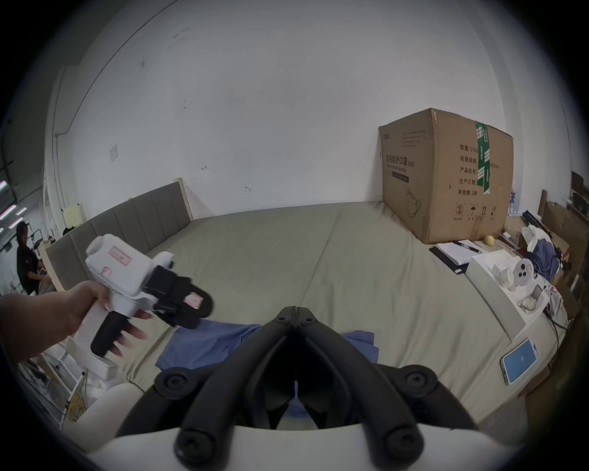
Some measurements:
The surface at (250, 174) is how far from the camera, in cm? Roughly 114 cm.
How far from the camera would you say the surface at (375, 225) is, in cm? 74 cm.
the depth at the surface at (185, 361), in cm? It's about 26 cm away.
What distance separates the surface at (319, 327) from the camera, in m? 0.08 m or so.
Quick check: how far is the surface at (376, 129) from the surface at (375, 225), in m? Around 0.66 m.
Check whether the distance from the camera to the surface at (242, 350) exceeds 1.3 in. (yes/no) yes
